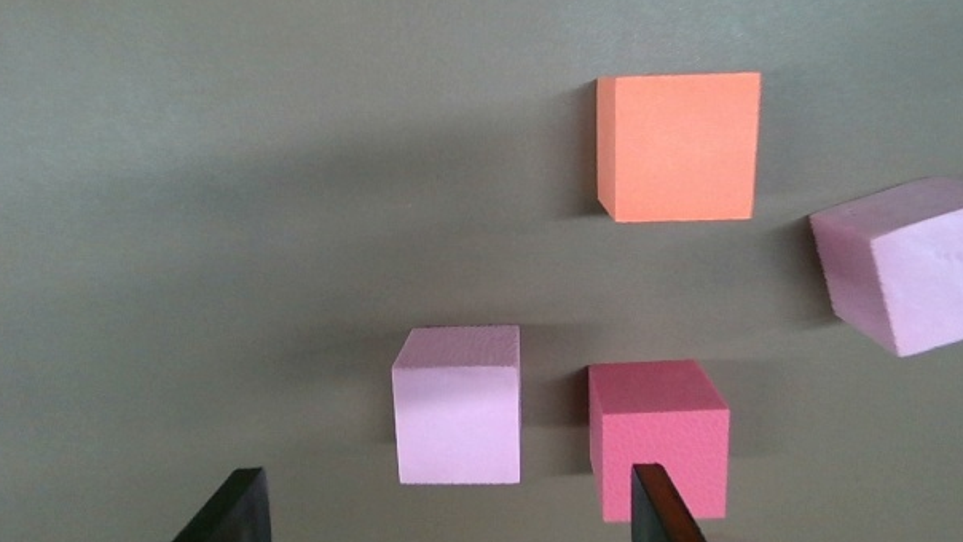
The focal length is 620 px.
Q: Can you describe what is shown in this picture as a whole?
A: Four blocks sit spread out on a plain grey surface: one orange, one deep pink and two pale pinkish-purple. Two dark gripper fingertips poke in at the bottom edge, one of them overlapping the deep pink block.
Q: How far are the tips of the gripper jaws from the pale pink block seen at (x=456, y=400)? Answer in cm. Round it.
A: approx. 12 cm
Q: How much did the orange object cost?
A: Can't tell from the photo.
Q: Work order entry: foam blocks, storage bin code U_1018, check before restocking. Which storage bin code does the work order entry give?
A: The storage bin code is U_1018.
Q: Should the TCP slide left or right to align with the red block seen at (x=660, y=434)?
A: right
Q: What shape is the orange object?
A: It is shaped like a cube.
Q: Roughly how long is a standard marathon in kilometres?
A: A standard marathon is about 42 kilometres long.
